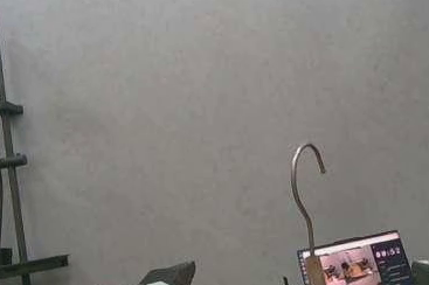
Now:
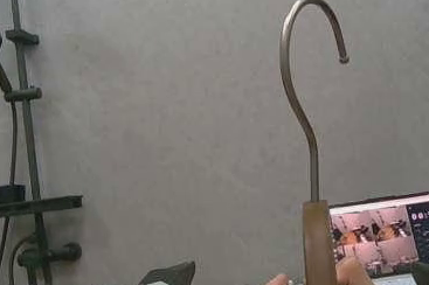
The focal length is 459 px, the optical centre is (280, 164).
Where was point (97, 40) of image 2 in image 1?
[79, 108]
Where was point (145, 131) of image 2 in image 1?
[127, 190]
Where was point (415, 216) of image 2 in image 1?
[379, 254]
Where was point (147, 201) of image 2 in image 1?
[131, 256]
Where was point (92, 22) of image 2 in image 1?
[74, 92]
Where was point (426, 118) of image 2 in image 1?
[382, 165]
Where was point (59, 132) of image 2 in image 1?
[44, 195]
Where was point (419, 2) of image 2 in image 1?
[368, 64]
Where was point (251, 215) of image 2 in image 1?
[230, 263]
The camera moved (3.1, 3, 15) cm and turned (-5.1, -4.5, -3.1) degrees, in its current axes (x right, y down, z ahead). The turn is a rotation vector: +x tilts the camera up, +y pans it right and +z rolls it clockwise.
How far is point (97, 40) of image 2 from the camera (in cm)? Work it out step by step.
In image 1: (79, 108)
Lens distortion: small
With the camera's turn undone = (79, 108) rotated by (5.1, 4.5, 3.1) degrees = (122, 59)
Parallax in x = 122 − 97 = 25 px
Pixels from centre = 122 − 280 = -158 px
Depth = (focal length × move right − pixels from centre × move ahead) ÷ parallax = (459 × 3.1 − (-158) × 15) ÷ 25 = (1422.9 − (-2370)) ÷ 25 = 3792.9 ÷ 25 = 151.7 cm
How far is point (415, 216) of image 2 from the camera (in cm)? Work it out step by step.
In image 1: (379, 254)
Lens distortion: small
With the camera's turn undone = (379, 254) rotated by (5.1, 4.5, 3.1) degrees = (412, 220)
Parallax in y = 220 − 216 = 4 px, too small to triangulate
Depth ≈ 134.2 cm
